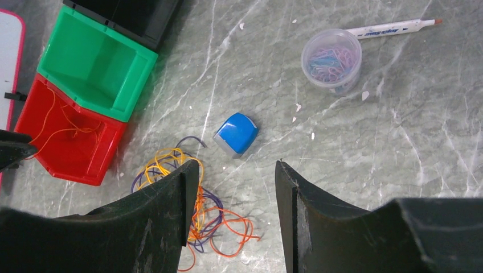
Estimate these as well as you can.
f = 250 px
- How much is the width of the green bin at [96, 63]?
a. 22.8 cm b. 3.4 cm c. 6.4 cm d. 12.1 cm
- d. 12.1 cm
